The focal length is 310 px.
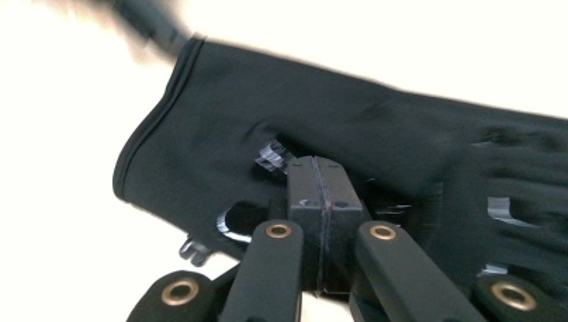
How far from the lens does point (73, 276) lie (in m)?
0.126

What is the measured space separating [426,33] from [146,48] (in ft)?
0.529

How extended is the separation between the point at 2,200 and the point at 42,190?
0.060ft

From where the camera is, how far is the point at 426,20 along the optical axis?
17.7 centimetres

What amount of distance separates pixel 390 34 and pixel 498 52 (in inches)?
2.27

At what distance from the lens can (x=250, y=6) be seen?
0.616 ft

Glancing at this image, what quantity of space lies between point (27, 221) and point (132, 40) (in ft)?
0.366

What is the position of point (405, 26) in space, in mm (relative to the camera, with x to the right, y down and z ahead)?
(70, -78, 175)

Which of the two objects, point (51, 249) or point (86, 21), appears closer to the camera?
point (51, 249)

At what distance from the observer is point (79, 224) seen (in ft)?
0.447

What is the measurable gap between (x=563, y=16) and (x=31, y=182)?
295mm

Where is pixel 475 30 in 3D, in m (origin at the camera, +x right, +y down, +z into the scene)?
(0.109, -0.074, 0.172)

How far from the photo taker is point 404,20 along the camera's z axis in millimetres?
177

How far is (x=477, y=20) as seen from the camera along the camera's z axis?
175 mm

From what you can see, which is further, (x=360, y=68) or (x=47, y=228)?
(x=360, y=68)

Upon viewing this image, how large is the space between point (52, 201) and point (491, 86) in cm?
22.2

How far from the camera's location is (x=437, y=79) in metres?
0.159

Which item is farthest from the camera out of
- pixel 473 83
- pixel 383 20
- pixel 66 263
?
pixel 383 20

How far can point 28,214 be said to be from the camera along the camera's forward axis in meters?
0.139

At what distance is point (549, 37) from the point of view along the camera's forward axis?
167 millimetres

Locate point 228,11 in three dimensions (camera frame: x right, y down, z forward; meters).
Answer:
(-0.034, -0.092, 0.187)

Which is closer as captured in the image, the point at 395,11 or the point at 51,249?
the point at 51,249

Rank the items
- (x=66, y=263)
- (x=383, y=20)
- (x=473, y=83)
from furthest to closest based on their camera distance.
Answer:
(x=383, y=20) > (x=473, y=83) > (x=66, y=263)
